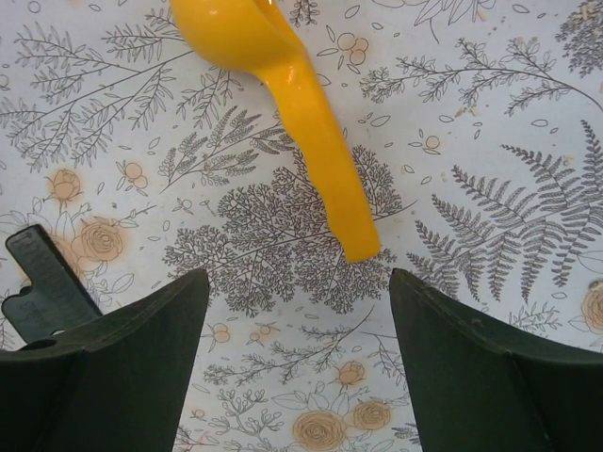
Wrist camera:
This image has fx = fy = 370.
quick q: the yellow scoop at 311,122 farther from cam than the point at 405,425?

No

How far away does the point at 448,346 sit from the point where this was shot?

0.092 meters

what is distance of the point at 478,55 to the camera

0.194 meters

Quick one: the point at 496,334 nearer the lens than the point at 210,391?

Yes

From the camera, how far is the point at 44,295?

0.234 meters

